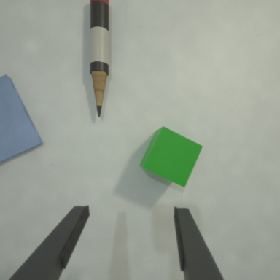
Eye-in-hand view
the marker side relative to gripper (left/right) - Left.
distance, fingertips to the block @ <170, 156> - 2.6 inches.
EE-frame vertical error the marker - 3.3 inches up.
